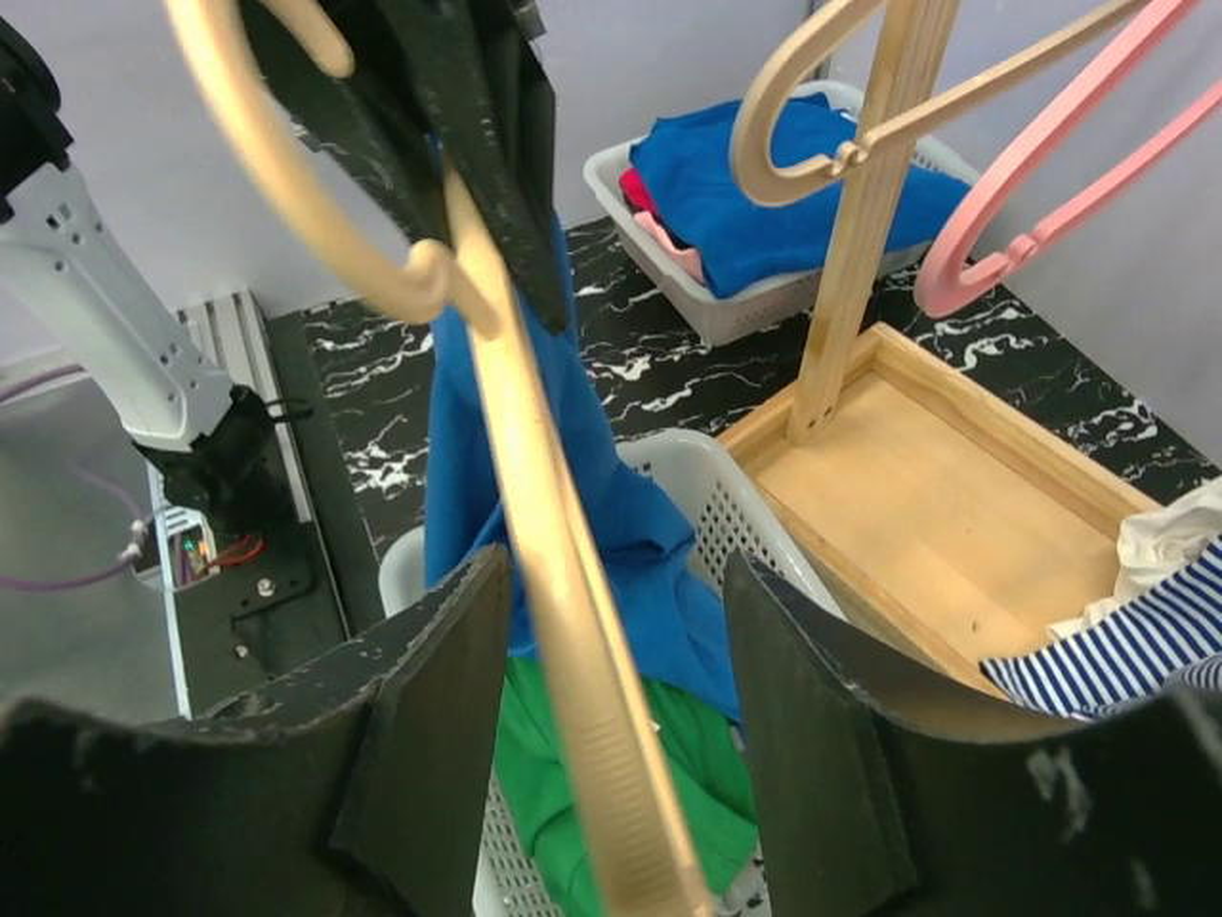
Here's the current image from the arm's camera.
Viewed in portrait after an anticlockwise quarter-turn, does the wooden tray seen at column 965, row 524 lie toward the bottom or top?
top
If the wooden tray seen at column 965, row 524 were pushed a little toward the right edge of the frame, would it get farther from the centre?
yes
